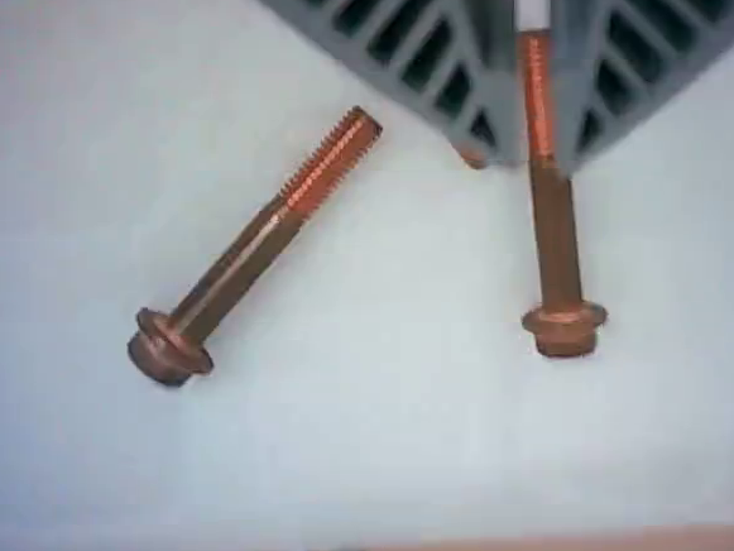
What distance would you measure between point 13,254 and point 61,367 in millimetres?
67

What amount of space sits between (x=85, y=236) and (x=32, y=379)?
7.5 centimetres

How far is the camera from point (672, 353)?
26.4 centimetres

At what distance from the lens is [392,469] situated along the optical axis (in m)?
0.257

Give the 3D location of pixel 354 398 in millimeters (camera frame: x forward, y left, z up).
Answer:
(266, 6, -57)

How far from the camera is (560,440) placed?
257mm

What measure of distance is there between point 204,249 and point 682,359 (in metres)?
0.230

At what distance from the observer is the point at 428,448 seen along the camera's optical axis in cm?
25.9

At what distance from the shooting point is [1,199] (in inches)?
11.81

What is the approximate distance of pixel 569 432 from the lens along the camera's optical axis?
258 millimetres

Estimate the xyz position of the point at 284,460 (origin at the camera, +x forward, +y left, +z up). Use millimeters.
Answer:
(260, 37, -84)

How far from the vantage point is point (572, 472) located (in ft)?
0.831

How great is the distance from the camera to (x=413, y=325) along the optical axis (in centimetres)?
27.3

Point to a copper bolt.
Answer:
(550, 231)

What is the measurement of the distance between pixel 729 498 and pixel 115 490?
268mm
